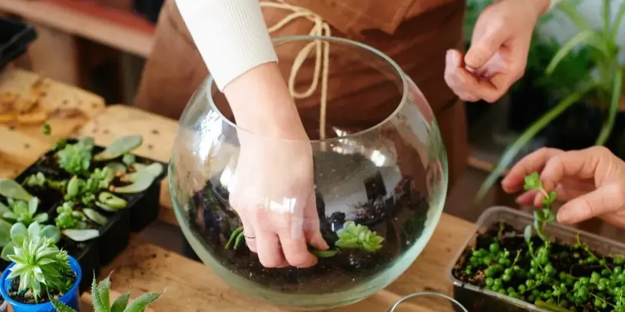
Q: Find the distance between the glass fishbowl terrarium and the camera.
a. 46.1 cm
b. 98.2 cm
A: b
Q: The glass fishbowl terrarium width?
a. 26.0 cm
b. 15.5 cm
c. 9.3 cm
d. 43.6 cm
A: a
